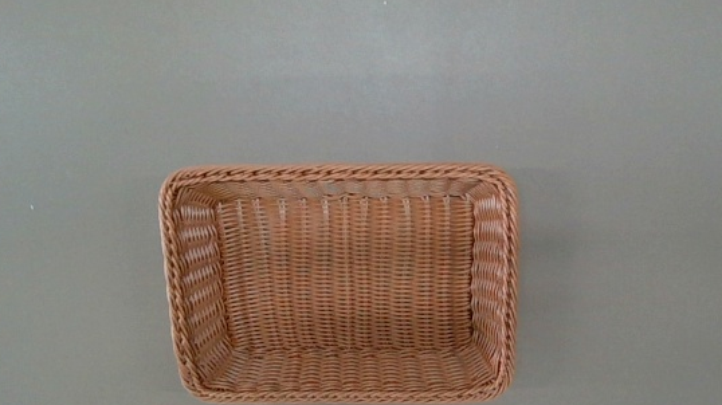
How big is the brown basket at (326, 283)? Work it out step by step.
Actual size ≈ 33.5 cm
Opposite edges: (168, 282), (516, 282)
Apparent size = 516 - 168 = 348 px
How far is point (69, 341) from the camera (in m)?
0.581
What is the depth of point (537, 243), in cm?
55.3
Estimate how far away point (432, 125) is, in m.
0.531
